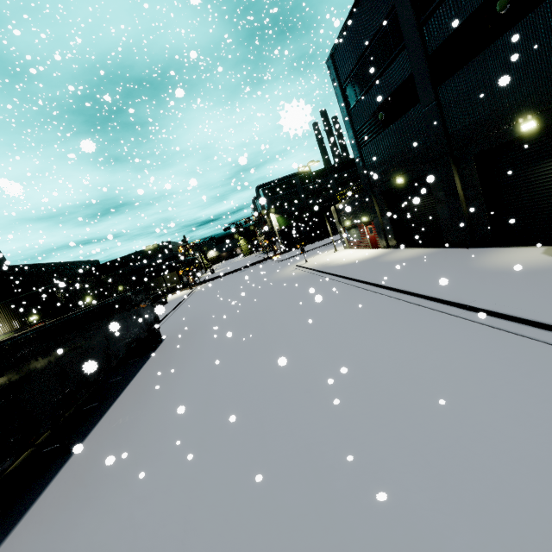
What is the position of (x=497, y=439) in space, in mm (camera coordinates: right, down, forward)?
(3516, 2598, 4387)

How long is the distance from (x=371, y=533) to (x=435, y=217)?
55.3ft

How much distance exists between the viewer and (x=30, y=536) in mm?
5855

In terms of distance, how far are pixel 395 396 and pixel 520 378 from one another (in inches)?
92.5

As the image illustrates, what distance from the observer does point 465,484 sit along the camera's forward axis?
3.93 metres

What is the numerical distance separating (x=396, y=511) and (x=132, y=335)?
49.0 feet

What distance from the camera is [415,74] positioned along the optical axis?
13.7 metres

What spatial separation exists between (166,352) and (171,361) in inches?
92.8

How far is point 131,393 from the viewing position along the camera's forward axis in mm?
11789

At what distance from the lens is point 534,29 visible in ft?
29.5

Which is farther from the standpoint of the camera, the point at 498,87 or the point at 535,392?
the point at 498,87

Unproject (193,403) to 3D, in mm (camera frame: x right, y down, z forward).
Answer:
(-2700, 4170, 9047)

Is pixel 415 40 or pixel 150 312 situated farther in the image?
pixel 150 312

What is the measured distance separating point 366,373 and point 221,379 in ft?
17.4

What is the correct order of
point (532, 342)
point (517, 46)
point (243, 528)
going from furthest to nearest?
point (517, 46), point (532, 342), point (243, 528)

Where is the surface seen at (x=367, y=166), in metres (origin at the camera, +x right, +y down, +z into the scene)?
(6.95, -8.32, 20.88)

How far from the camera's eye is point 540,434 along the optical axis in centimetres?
423

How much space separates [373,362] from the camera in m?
7.70

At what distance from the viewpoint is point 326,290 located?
678 inches

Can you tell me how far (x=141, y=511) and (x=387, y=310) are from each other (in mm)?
9509

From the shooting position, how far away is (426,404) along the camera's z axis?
5.57 metres

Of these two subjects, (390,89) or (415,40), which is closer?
(415,40)

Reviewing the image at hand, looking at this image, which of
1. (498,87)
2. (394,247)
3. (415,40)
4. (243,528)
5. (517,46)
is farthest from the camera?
(394,247)
